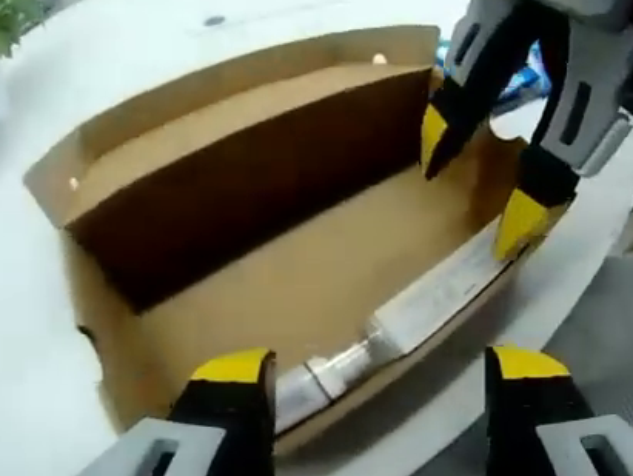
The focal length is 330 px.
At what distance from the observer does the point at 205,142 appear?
0.583 ft

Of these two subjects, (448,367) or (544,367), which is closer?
(544,367)

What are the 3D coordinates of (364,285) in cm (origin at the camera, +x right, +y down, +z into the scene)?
(3.3, 3.4, 22.8)

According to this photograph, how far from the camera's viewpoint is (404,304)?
159 mm

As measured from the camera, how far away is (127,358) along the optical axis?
0.152 metres

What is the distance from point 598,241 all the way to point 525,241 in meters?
0.218

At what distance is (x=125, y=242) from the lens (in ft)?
0.606

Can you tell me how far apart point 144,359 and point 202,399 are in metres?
0.135

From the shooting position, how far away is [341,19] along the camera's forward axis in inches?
16.86

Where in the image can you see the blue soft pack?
(542,85)

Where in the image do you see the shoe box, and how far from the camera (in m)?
(262, 227), 0.249 m

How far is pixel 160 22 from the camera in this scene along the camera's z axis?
0.437 metres

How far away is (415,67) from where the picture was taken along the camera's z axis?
0.781 ft

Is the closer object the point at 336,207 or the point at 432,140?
the point at 432,140

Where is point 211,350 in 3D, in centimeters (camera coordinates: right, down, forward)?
(-7.3, 7.6, 20.5)

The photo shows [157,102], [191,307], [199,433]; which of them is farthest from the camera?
[157,102]

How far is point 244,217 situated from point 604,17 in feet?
0.775

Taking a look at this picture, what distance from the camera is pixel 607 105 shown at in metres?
0.074

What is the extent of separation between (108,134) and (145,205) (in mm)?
151
